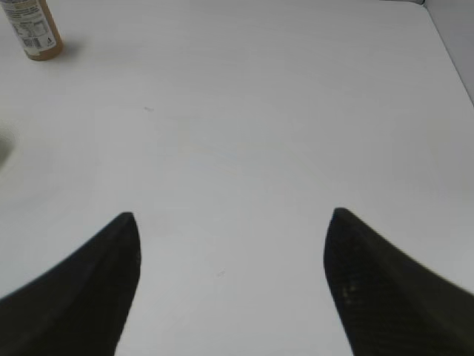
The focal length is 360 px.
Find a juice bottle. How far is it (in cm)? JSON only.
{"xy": [32, 30], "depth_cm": 46.1}
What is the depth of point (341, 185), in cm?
38.1
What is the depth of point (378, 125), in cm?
43.4
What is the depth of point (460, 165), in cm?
40.0
